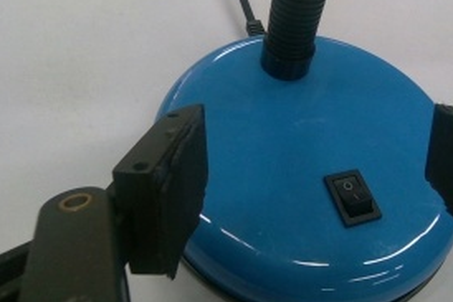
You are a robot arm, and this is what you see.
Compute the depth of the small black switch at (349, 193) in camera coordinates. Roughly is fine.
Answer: 13 centimeters
